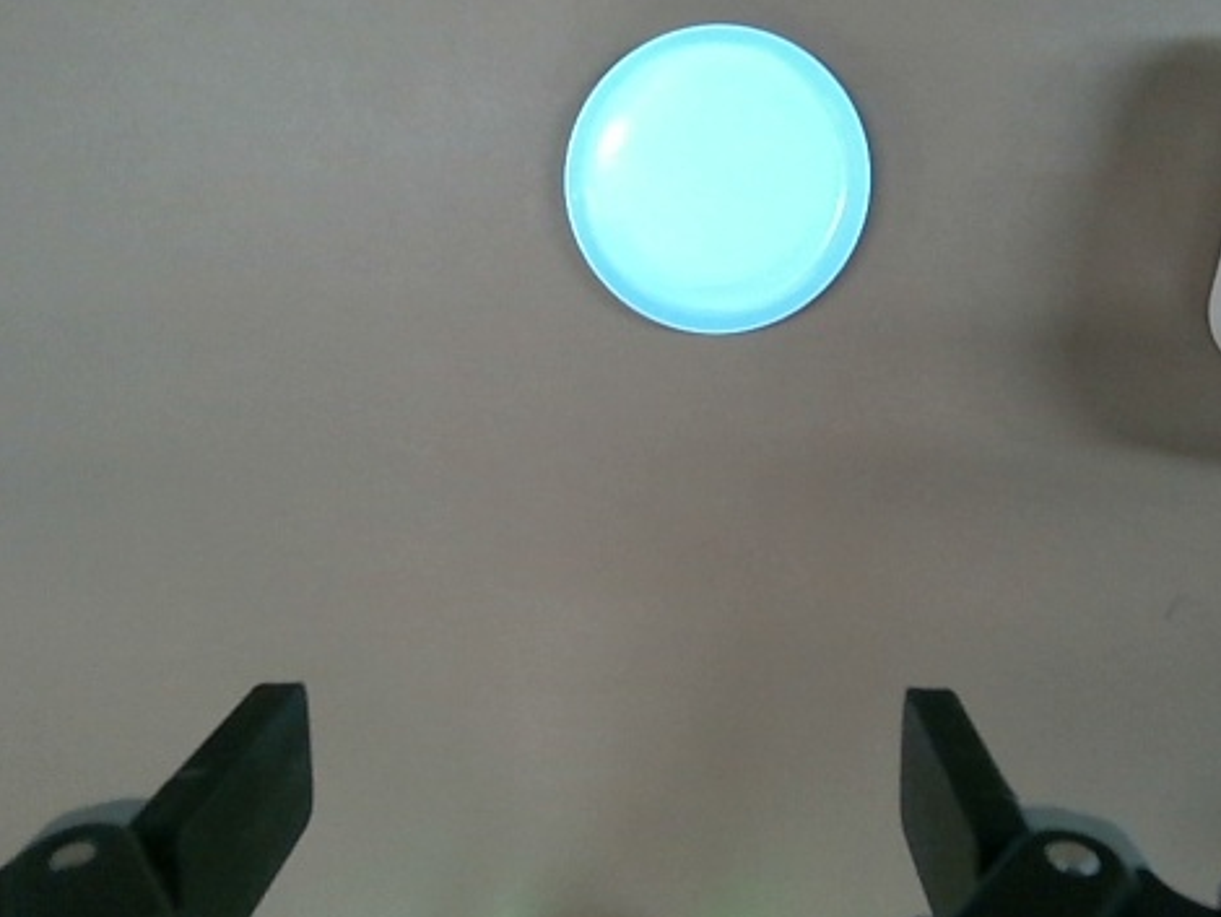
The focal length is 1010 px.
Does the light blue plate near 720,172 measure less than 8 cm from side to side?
Nope
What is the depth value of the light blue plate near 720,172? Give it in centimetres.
Its depth is about 62.3 cm.
